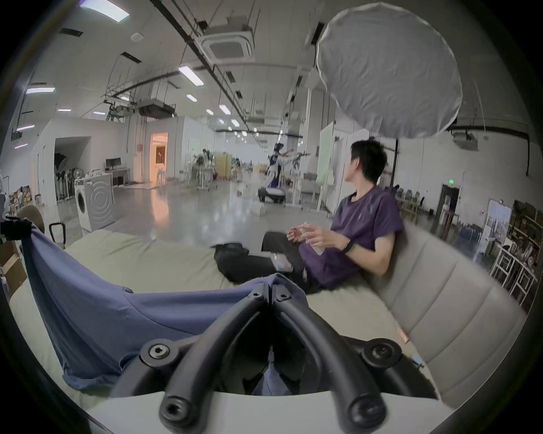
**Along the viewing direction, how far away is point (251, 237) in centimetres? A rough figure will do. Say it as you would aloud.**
Two hundred eighteen centimetres

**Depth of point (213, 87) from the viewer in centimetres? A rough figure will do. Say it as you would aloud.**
Four hundred eighty-four centimetres

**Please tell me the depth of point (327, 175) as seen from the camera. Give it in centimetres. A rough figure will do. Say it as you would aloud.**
Three hundred forty-seven centimetres

